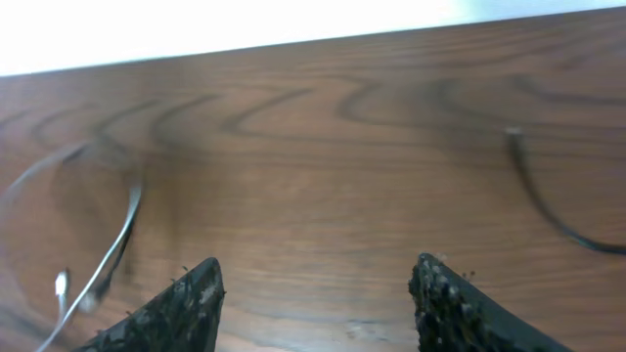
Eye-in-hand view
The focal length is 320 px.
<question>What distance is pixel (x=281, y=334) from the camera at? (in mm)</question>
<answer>297 millimetres, roughly.</answer>
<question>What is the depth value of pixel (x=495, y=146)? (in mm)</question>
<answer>Looks like 293 millimetres.</answer>
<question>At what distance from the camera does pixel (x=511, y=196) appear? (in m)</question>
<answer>I'd estimate 0.279 metres.</answer>
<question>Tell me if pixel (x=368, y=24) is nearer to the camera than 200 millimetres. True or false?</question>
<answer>False.</answer>
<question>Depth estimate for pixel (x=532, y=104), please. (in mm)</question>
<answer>It's about 295 millimetres away.</answer>
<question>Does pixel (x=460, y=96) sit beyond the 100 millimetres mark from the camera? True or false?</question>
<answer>True.</answer>
